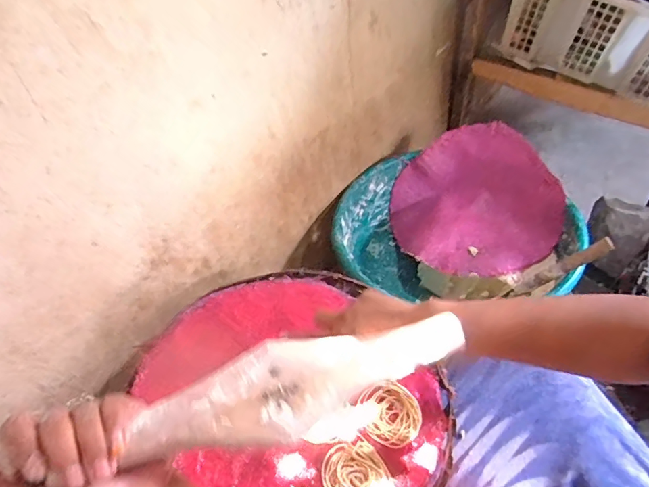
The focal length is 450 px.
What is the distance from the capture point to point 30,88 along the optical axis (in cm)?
41.8

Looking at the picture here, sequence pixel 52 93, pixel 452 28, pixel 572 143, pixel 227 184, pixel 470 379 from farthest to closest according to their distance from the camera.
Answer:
pixel 572 143 > pixel 452 28 > pixel 227 184 > pixel 470 379 > pixel 52 93

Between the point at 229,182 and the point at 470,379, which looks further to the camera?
the point at 229,182

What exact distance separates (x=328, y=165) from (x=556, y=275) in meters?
0.432

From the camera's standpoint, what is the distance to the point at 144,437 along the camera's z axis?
28.6 centimetres

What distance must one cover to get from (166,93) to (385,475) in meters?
0.484

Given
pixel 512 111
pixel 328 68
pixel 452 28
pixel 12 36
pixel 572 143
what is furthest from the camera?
pixel 512 111

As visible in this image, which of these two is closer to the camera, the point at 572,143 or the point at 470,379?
the point at 470,379

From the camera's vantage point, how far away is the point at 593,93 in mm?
900

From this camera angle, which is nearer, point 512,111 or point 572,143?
point 572,143

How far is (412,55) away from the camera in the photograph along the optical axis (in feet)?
2.972

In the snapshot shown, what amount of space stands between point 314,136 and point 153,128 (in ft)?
1.020

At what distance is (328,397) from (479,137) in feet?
2.459

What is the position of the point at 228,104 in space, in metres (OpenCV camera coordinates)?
(-0.128, -0.186, 0.604)

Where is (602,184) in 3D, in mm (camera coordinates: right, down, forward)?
(670, -143, 1090)

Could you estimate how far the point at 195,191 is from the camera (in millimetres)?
622

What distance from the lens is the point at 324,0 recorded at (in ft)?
2.187

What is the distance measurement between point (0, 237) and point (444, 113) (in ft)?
3.033

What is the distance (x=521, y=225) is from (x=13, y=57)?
0.821m

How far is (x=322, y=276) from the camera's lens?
641 millimetres

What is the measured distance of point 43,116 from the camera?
1.429ft

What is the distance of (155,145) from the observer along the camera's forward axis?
0.540 metres

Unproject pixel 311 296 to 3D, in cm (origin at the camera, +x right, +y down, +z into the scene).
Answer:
(-1.8, 7.2, 61.2)
